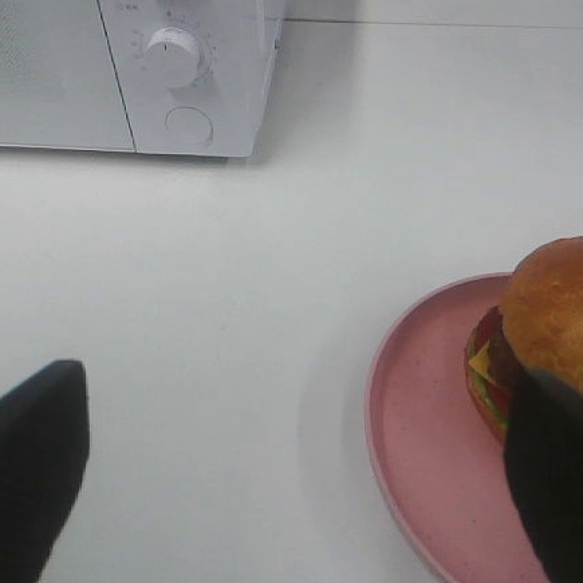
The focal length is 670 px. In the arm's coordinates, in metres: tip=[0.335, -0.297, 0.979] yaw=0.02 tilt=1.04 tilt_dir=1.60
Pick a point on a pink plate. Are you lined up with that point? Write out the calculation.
Pink plate: pixel (420, 434)
Where the gripper would land if it went straight down: below the image
Gap right in the image ≈ 0.068 m
Gap up in the image ≈ 0.098 m
Image right, in the arm's axes = (cos(yaw), sin(yaw)) = (cos(0.02), sin(0.02)) = (1.000, 0.020)
Image up, in the arm's axes = (-sin(yaw), cos(yaw)) = (-0.020, 1.000)
Move = gap right × image right + gap up × image up = 0.068 × (1.000, 0.020) + 0.098 × (-0.020, 1.000) = (0.066, 0.099) m
Goal = tip + move = (0.335, -0.297) + (0.066, 0.099) = (0.401, -0.198) m
Distance to move = √(0.066² + 0.099²) = 0.119 m
Lined up (within 0.02 m)? 0.119 ≥ 0.02, so no
